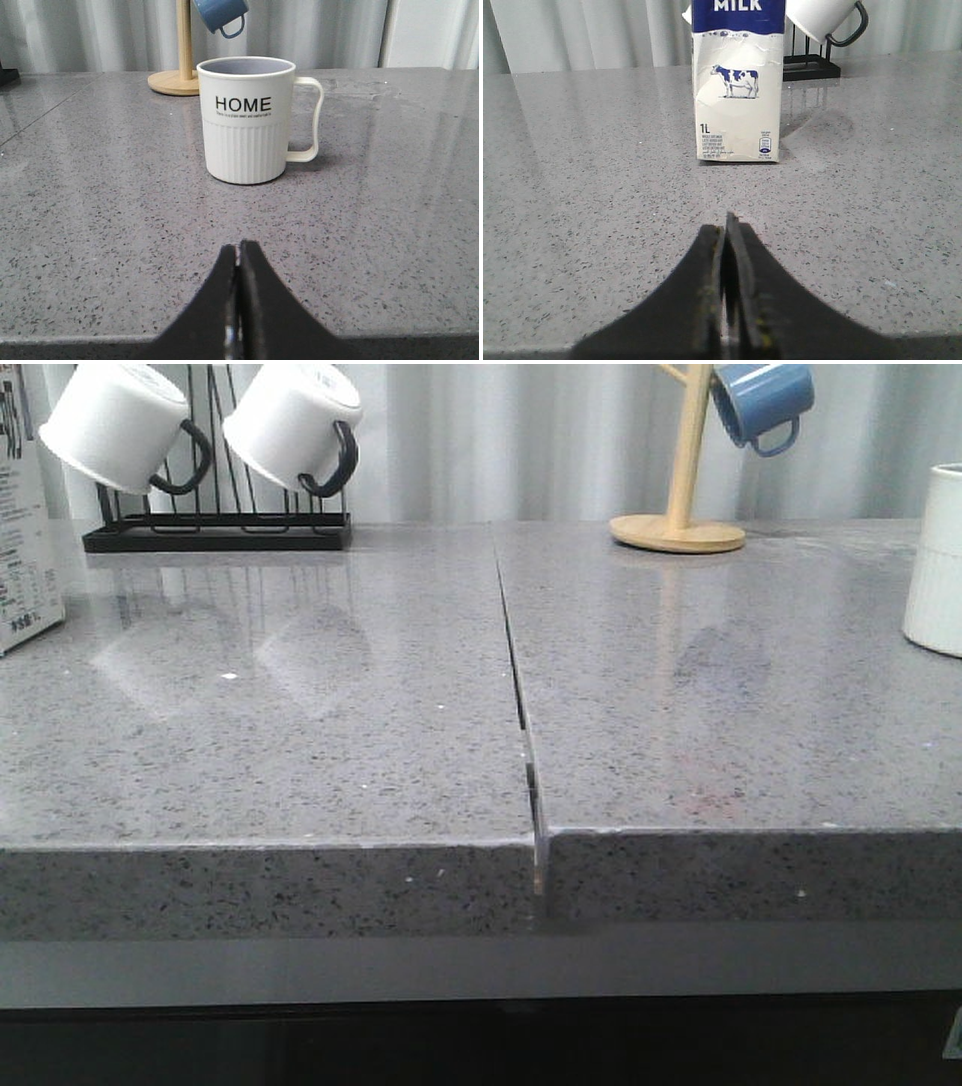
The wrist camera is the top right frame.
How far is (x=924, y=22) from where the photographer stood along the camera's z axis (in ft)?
2.45

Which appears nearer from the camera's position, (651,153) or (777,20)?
(777,20)

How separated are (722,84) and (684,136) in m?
0.12

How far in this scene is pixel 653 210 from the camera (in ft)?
0.90

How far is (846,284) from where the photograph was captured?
20.0 centimetres

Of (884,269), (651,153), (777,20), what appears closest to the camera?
(884,269)

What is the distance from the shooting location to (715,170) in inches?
12.93

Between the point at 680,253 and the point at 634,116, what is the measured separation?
287mm

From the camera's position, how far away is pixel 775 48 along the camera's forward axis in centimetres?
28.6

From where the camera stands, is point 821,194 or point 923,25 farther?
point 923,25

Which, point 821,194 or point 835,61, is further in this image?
point 835,61

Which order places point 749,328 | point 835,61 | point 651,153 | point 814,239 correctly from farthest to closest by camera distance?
point 835,61
point 651,153
point 814,239
point 749,328

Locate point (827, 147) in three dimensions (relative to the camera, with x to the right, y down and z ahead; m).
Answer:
(0.103, -0.016, 0.361)

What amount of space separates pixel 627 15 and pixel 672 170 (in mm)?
502

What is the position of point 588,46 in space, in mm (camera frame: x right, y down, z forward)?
(-268, -234, 739)

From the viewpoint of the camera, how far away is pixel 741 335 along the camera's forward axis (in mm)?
73

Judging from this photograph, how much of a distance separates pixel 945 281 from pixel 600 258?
0.20m

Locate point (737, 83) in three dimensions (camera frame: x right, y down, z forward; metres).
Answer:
(0.012, -0.065, 0.299)

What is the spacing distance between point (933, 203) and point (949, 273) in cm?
7.4

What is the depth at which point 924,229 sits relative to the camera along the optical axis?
0.24m

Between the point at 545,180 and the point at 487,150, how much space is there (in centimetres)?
12.2

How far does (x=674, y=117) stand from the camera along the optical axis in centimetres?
46.8

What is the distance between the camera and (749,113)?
31.0cm
